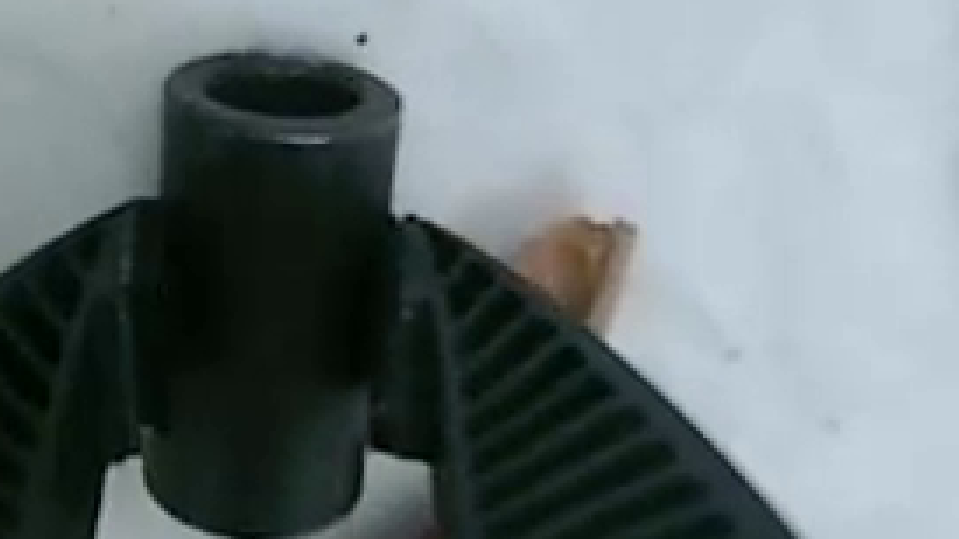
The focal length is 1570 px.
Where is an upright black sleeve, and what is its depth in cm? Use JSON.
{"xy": [281, 138], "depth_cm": 12.4}
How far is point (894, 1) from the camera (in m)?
0.148
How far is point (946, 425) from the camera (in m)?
0.160
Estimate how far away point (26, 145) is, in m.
0.153
